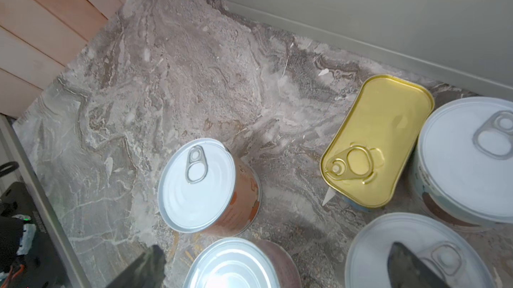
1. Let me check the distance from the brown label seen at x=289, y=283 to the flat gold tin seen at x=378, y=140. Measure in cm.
11.8 cm.
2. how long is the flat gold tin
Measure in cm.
10.2 cm.
